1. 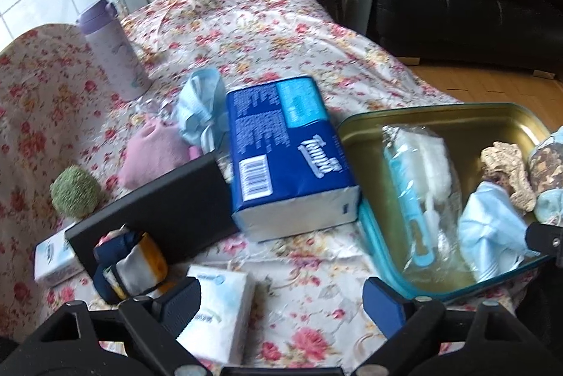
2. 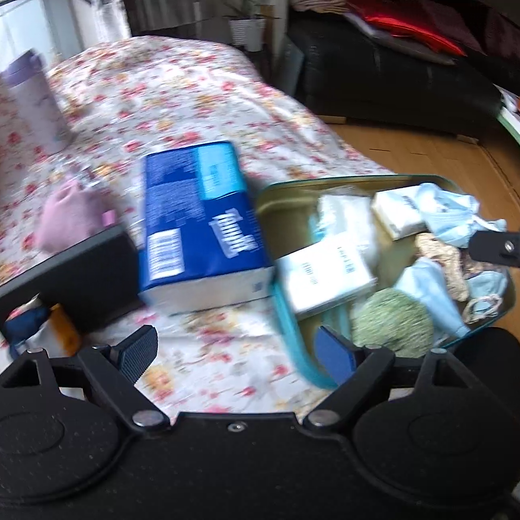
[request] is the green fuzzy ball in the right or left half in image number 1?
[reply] left
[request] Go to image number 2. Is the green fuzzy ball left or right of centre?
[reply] right
